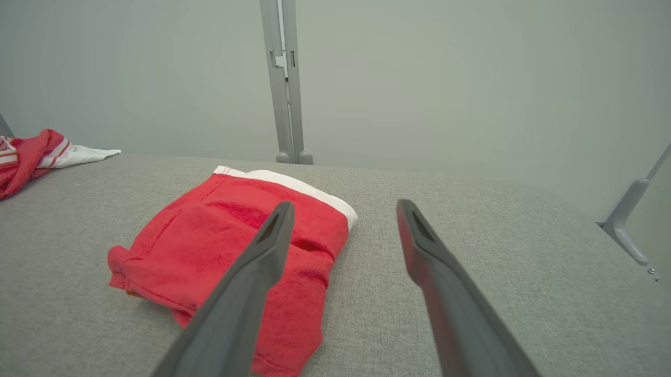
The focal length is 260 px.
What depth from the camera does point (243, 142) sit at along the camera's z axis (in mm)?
763

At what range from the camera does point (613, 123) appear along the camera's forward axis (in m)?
0.606

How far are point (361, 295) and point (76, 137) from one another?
1.096 m

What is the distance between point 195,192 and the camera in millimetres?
250

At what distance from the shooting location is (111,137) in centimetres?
80.9

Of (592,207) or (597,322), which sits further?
(592,207)

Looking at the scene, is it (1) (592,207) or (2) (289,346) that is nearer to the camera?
(2) (289,346)

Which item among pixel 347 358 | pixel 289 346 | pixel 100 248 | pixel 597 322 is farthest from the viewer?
pixel 100 248

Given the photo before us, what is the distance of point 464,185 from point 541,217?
10.2 centimetres

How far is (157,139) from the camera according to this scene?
79.1cm

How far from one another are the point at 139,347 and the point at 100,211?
0.678 ft

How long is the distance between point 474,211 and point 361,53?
463mm

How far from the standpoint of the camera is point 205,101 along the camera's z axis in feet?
2.330

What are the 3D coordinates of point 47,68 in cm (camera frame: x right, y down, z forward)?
(-84.2, -35.1, 70.8)

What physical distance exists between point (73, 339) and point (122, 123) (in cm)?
81.5

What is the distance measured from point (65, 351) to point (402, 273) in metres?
0.267

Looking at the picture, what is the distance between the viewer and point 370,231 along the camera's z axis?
28.4cm

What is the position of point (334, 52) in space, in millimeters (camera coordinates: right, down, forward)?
(0, -324, 615)

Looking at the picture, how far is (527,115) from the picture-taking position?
0.629m

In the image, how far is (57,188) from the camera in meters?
0.350

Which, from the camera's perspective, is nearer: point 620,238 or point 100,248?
point 100,248

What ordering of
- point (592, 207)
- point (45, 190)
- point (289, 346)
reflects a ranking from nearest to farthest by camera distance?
point (289, 346) → point (45, 190) → point (592, 207)

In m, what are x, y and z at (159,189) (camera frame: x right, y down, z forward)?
(-0.237, 0.002, 0.346)
